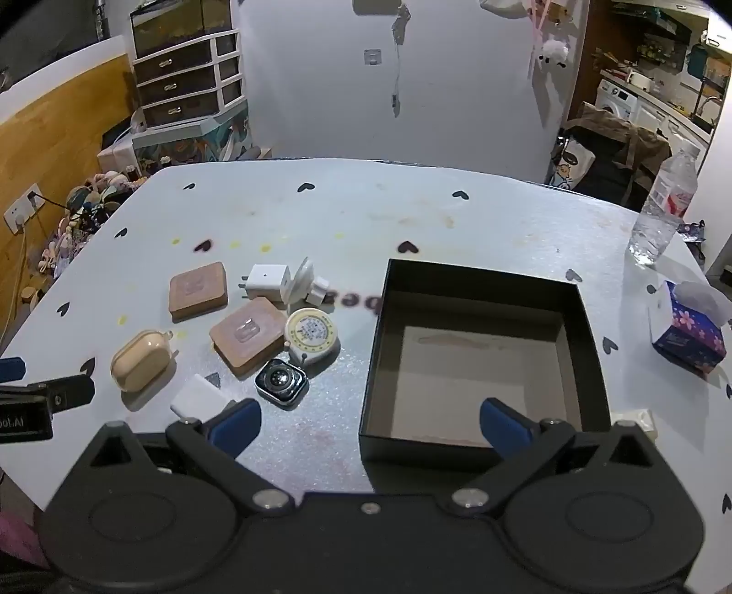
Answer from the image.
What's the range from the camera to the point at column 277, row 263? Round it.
Looks like 16 in.
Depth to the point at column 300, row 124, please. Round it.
I'd say 42 in.
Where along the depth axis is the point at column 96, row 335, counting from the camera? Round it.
The point at column 96, row 335 sits about 13 in away.
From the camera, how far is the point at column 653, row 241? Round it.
That's 15 in.
